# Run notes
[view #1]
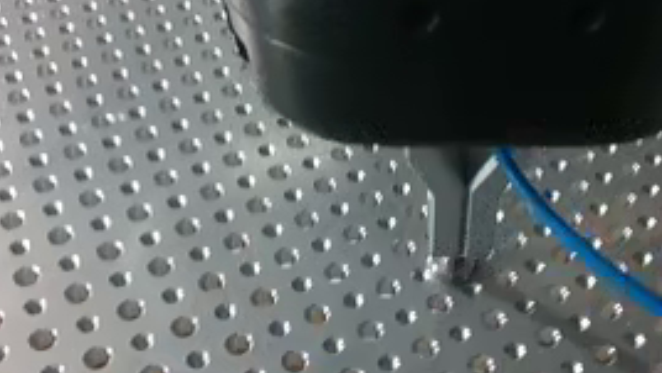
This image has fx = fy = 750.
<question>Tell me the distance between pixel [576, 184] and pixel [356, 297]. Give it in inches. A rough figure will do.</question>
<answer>about 4 in</answer>
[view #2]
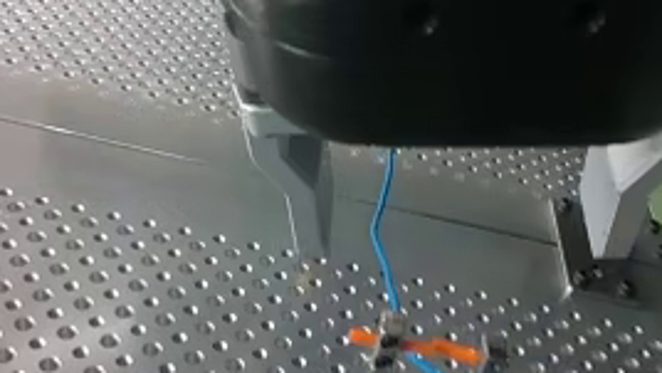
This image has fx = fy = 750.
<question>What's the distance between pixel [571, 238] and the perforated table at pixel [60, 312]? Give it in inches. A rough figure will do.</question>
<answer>about 13 in</answer>
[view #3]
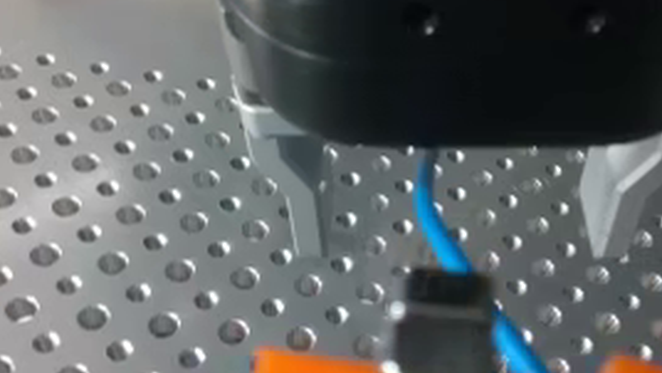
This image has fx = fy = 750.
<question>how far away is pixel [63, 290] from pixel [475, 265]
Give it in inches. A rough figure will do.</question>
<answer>about 5 in</answer>
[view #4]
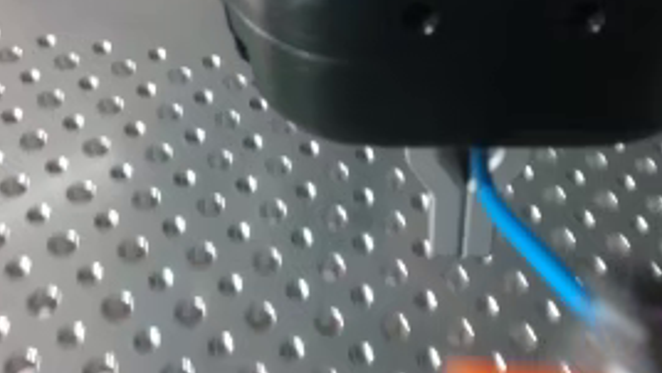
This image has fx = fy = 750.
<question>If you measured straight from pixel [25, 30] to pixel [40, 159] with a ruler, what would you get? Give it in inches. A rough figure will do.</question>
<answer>about 3 in</answer>
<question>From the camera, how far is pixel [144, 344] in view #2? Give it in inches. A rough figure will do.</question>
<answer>about 15 in</answer>
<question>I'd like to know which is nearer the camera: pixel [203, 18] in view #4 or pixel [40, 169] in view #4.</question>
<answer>pixel [40, 169] in view #4</answer>
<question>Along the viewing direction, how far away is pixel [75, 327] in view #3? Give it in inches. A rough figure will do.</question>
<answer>about 9 in</answer>
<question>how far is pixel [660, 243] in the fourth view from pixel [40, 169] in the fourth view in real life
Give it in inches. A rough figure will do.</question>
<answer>about 8 in</answer>
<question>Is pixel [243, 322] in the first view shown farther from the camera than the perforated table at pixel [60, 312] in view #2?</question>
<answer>no</answer>
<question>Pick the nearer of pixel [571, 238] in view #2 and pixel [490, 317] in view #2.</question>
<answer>pixel [490, 317] in view #2</answer>
